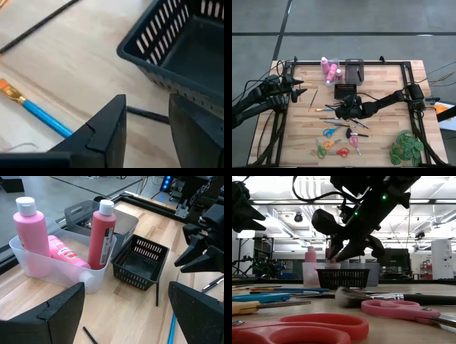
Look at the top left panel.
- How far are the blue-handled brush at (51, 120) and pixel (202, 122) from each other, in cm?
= 16.5
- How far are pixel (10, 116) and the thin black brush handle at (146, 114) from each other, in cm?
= 13.7
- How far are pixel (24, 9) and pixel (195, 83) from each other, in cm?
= 27.7
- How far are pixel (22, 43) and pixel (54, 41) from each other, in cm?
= 4.6
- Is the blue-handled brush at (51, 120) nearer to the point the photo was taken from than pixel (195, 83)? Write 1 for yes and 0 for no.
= 0
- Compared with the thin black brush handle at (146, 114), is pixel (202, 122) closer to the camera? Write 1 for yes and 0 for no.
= 1
